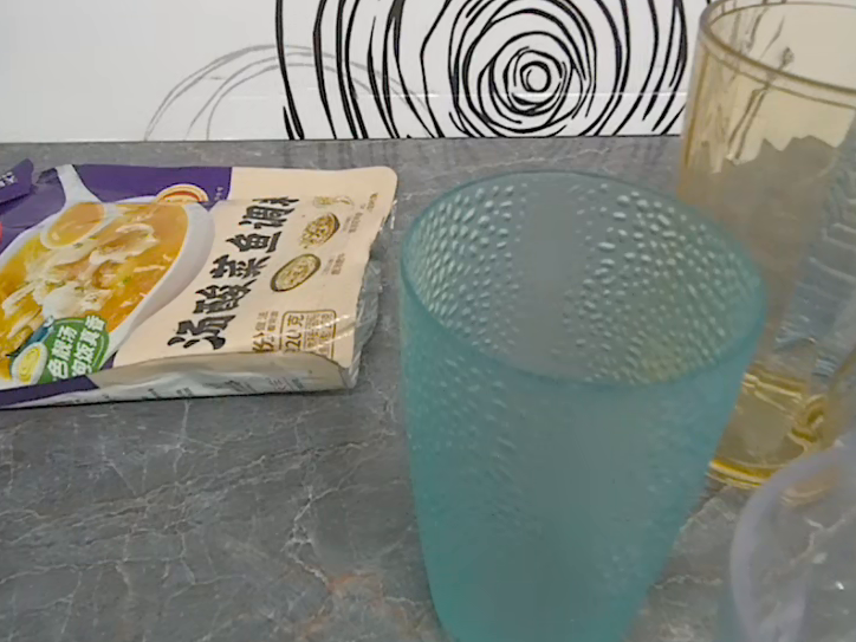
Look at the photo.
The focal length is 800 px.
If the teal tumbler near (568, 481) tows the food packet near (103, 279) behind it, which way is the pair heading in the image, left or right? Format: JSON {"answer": "right"}
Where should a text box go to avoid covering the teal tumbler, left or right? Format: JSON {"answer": "left"}
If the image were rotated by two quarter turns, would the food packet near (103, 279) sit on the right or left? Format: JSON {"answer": "right"}
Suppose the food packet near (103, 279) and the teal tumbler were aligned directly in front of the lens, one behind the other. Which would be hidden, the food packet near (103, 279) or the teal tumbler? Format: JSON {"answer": "the food packet"}
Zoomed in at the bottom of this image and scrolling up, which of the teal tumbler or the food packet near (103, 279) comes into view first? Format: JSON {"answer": "the teal tumbler"}
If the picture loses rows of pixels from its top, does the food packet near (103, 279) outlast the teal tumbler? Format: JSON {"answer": "no"}
